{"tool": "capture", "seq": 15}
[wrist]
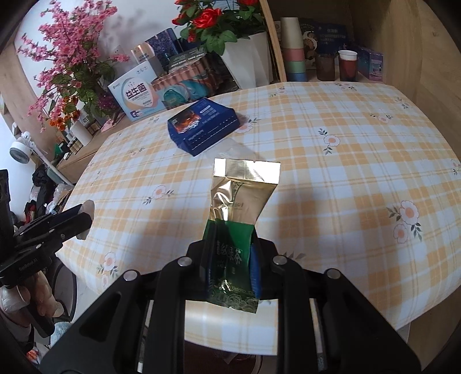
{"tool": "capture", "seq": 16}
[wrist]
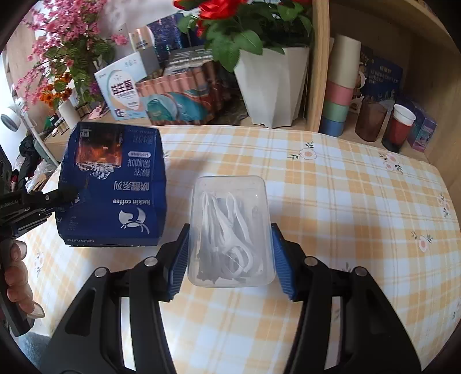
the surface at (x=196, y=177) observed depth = 0.277 m
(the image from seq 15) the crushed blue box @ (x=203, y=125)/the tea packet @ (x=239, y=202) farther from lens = the crushed blue box
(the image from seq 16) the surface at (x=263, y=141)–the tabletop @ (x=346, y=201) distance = 0.179 m
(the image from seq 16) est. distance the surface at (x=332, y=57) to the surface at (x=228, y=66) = 0.201 m
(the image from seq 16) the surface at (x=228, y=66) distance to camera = 0.219 m
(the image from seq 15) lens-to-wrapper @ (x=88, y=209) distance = 0.150 m
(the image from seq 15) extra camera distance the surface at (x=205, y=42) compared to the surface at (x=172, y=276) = 0.290 m
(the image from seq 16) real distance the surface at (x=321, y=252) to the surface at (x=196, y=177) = 0.209 m
